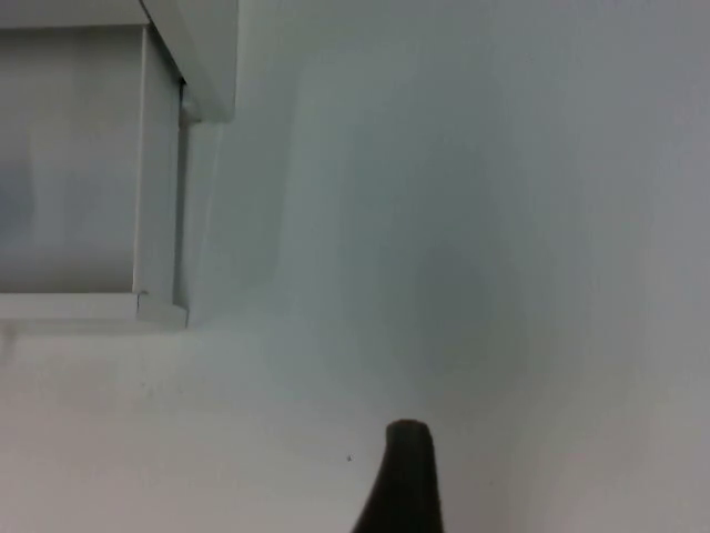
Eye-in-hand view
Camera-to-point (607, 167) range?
Around 39.5 cm.
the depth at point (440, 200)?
Around 39.4 cm.
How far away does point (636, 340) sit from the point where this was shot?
Around 37.0 cm.
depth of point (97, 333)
Around 38.2 cm.
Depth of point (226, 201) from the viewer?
Around 39.9 cm.
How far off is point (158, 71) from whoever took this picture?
Around 35.3 cm.
